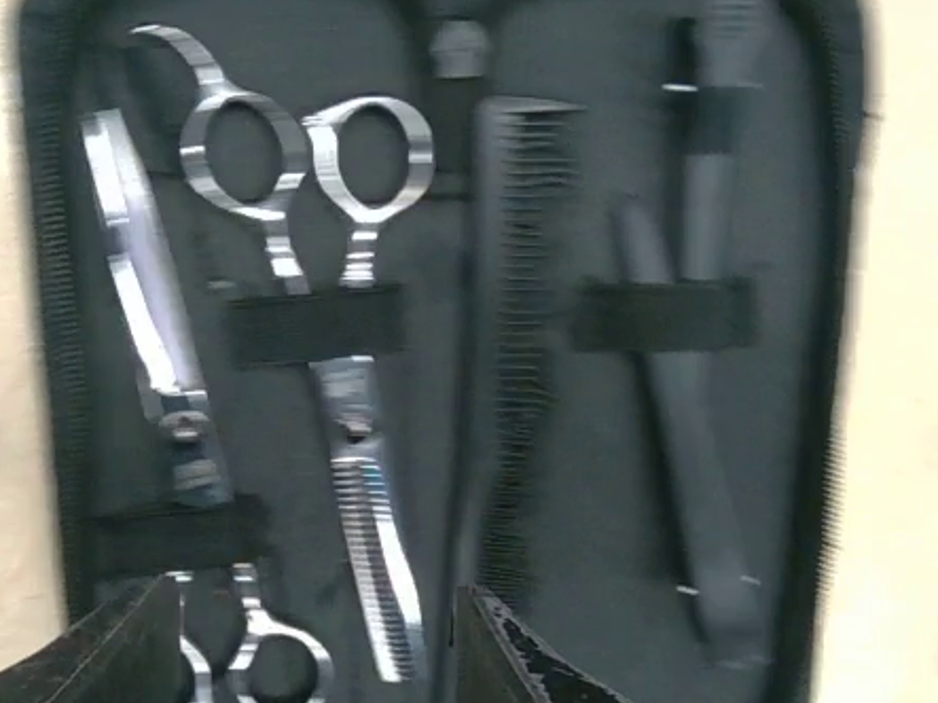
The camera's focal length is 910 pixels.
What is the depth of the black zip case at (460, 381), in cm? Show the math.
Real size ≈ 19.2 cm
Edge pixels: (45, 381), (837, 381)
Apparent size = 837 - 45 = 792 px
Distance = focal length × real size / apparent size = 910 × 19.2 / 792 = 22.1 cm
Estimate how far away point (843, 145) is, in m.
0.22
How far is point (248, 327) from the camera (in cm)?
21.1
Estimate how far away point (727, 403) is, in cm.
22.4
